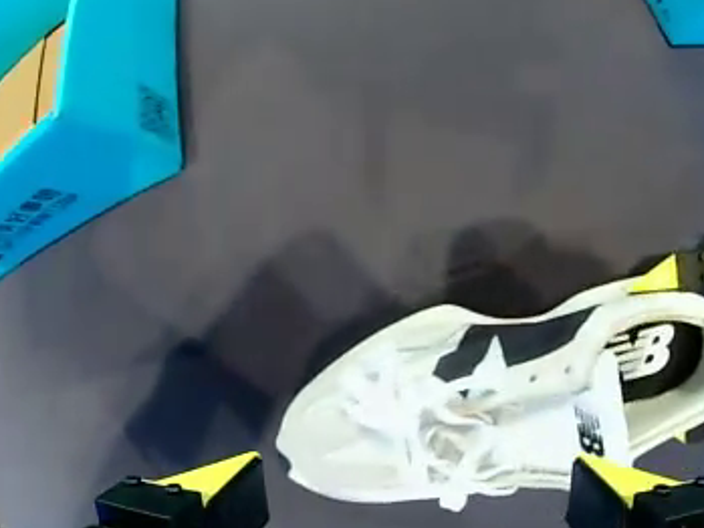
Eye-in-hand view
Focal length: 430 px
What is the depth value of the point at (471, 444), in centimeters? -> Around 19.2 centimeters.
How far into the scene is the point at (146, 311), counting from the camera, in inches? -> Around 13.1 inches.
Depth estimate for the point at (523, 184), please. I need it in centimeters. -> Around 26.8 centimeters.
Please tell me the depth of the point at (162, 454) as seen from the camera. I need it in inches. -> Around 12.9 inches.
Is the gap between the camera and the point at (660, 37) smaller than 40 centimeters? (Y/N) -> Y.
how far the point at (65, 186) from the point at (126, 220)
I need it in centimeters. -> Around 7.6 centimeters.
